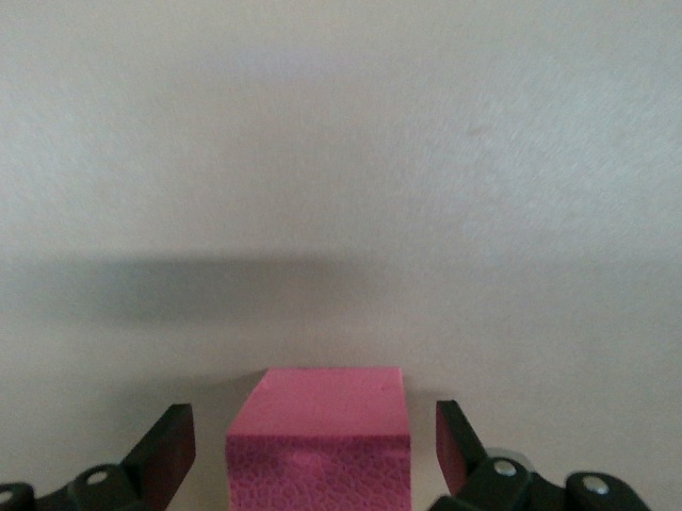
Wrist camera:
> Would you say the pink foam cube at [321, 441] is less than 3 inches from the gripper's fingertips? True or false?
true
